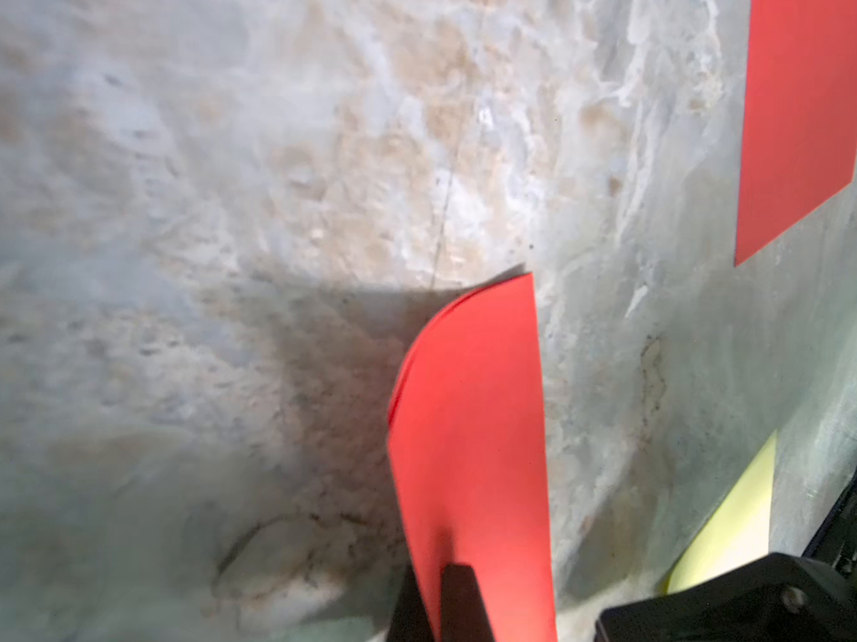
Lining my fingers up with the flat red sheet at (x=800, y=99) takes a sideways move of 13.5 cm to the right.
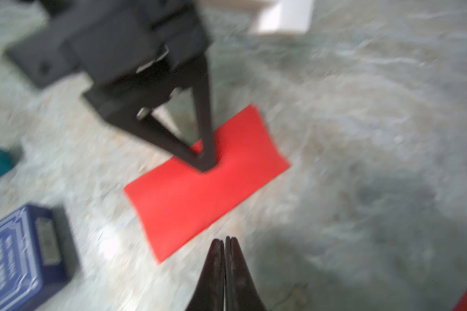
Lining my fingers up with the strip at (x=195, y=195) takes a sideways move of 2.1 cm to the left.
